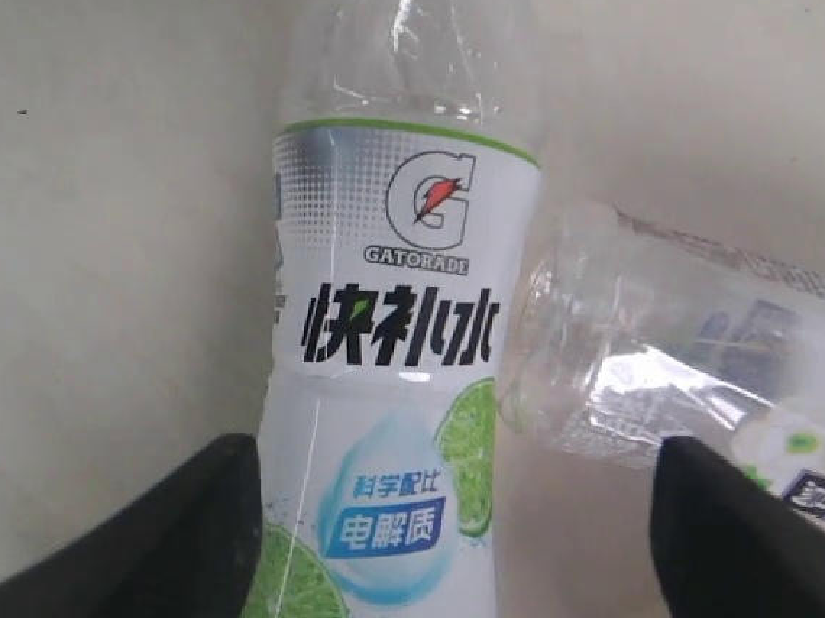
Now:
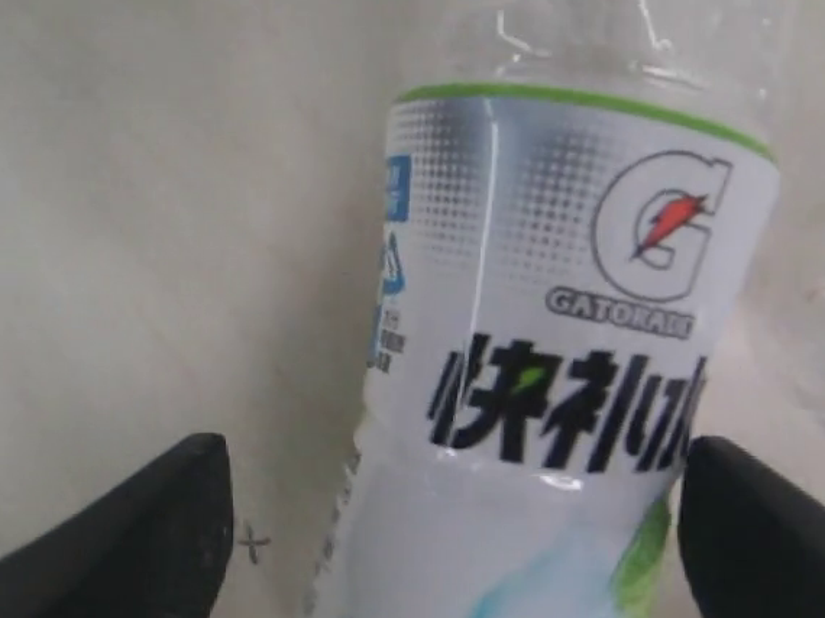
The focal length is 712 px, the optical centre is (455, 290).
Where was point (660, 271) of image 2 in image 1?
[436, 229]
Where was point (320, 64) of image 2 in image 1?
[241, 131]
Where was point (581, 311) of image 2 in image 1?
[386, 260]
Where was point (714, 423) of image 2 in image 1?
hidden
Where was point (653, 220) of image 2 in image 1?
[425, 196]
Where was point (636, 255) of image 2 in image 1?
[417, 220]
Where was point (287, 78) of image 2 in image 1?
[218, 145]
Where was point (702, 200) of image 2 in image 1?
[458, 181]
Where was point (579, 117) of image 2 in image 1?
[367, 134]
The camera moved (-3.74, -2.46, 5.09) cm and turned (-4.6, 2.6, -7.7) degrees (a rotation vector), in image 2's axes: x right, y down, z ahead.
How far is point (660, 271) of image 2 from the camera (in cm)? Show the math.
Same point in image 1: (436, 229)
Lens distortion: small
Corrected for the turn = (436, 229) rotated by (4.6, -2.6, 7.7) degrees = (416, 167)
Shift in x = 416 - 660 = -244 px
Pixels from centre = 416 - 455 = -39 px
Depth = (focal length * move right - pixels from centre * move ahead) / shift = (712 * (-3.74) - (-39) * 5.09) / (-244) = (-2662.88 - (-198.51)) / (-244) = -2464.37 / (-244) = 10.1 cm
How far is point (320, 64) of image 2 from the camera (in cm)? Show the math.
Same point in image 1: (241, 131)
Lens distortion: small
Corrected for the turn = (241, 131) rotated by (4.6, -2.6, 7.7) degrees = (228, 36)
Shift in x = 228 - 320 = -92 px
Pixels from centre = 228 - 455 = -227 px
Depth = (focal length * move right - pixels from centre * move ahead) / shift = (712 * (-3.74) - (-227) * 5.09) / (-92) = (-2662.88 - (-1155.43)) / (-92) = -1507.45 / (-92) = 16.4 cm
